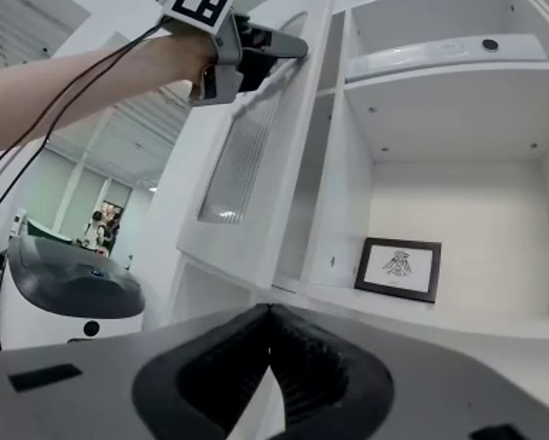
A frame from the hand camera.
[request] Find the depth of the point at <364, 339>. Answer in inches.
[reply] Around 3.0 inches
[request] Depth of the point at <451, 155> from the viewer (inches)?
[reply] Around 14.4 inches
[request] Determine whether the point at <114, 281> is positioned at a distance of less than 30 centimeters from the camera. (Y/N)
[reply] N
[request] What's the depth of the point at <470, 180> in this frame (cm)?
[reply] Around 34.3 centimeters
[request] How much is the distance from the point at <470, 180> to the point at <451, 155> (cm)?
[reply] Around 6.5 centimeters
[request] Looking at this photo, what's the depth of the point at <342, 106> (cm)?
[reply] Around 29.7 centimeters
